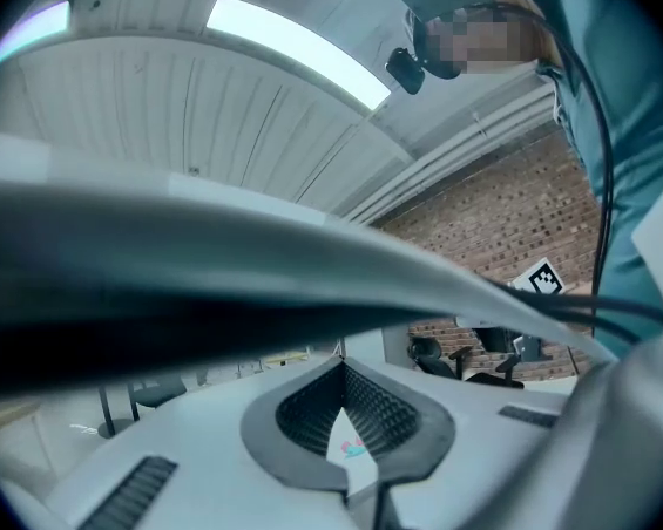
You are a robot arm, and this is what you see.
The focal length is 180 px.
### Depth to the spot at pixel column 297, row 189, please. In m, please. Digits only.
2.28

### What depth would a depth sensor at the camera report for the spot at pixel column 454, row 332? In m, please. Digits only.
1.48

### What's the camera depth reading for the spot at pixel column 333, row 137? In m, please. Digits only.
1.59

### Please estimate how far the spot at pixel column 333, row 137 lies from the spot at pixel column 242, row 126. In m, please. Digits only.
0.89

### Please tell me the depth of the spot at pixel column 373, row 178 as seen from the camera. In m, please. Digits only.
2.19

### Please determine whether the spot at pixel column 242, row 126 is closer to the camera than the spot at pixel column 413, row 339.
No

